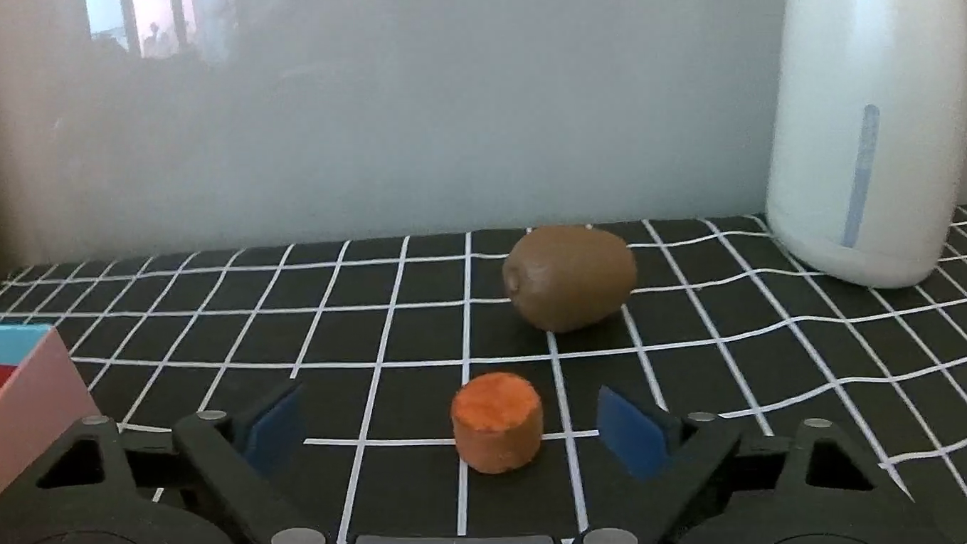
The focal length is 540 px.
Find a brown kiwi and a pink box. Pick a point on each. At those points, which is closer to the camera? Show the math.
Brown kiwi: pixel (568, 277), depth ≈ 22.0 cm
Pink box: pixel (30, 392), depth ≈ 14.5 cm
Compare the depths: 14.5 < 22.0
Answer: pink box
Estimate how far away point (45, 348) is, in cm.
15.9
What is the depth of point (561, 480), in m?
0.167
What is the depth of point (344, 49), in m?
0.319
